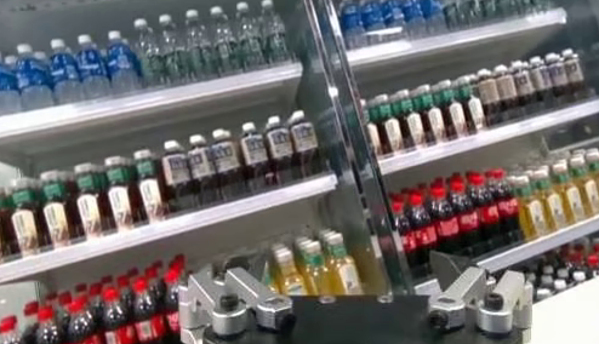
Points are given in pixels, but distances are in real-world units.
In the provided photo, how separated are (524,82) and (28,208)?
4.733ft

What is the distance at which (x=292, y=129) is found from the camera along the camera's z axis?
110.9 centimetres

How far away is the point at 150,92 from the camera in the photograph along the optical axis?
105.7cm

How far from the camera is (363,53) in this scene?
1.13 meters

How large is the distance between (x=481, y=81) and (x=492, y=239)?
49.2 centimetres

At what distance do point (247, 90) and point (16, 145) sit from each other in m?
0.62

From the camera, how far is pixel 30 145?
3.674 feet

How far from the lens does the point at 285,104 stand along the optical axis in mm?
1311

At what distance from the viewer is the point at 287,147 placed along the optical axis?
110.4 cm

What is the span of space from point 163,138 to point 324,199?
1.780 ft

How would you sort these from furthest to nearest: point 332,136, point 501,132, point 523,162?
point 523,162 > point 501,132 > point 332,136

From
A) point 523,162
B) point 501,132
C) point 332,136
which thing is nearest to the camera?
point 332,136

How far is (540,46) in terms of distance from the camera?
4.792ft

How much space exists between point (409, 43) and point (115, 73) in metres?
0.82

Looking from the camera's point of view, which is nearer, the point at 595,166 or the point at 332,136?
the point at 332,136

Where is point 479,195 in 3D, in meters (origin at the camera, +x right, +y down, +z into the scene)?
(0.535, 0.070, 1.156)

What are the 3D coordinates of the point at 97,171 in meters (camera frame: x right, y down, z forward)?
(-0.498, -0.002, 1.017)

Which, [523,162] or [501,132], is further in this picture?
[523,162]

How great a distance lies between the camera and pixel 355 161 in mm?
989

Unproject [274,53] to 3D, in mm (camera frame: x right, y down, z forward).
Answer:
(-69, -333, 1125)

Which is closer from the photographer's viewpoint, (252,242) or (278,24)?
(278,24)

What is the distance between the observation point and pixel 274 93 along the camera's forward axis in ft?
3.96

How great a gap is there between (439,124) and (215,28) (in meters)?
0.71
